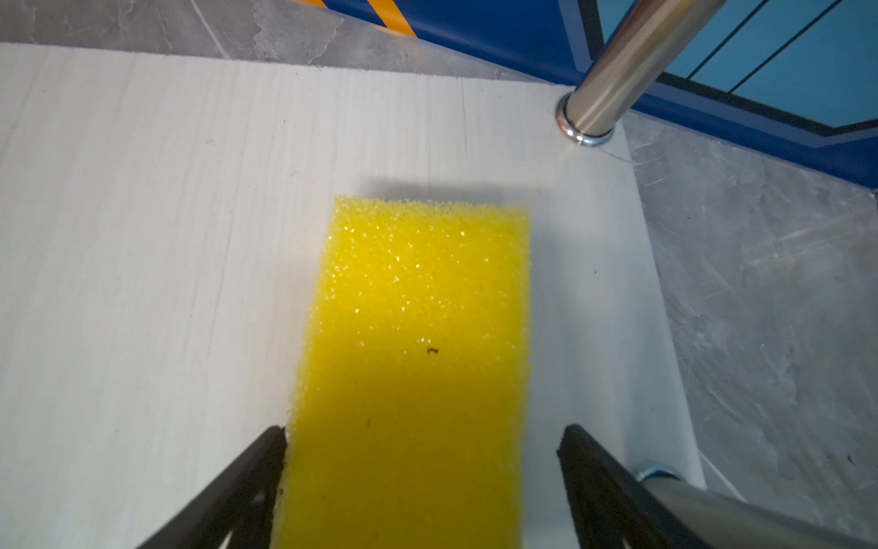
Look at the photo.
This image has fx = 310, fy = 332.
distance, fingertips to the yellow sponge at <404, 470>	17 mm
